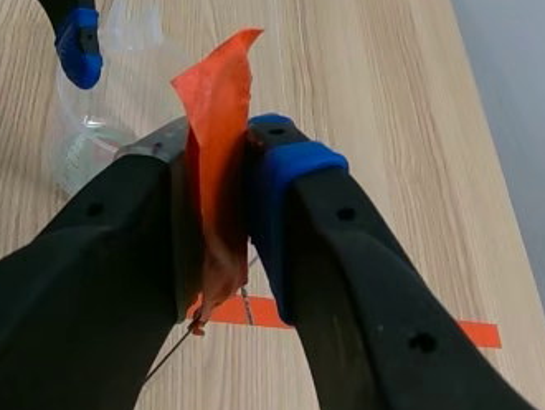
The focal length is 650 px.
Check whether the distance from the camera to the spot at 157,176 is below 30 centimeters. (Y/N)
Y
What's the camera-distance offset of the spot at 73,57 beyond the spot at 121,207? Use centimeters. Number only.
17.0
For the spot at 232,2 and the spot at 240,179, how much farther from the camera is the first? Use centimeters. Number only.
45.9
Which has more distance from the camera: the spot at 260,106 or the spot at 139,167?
spot at 260,106
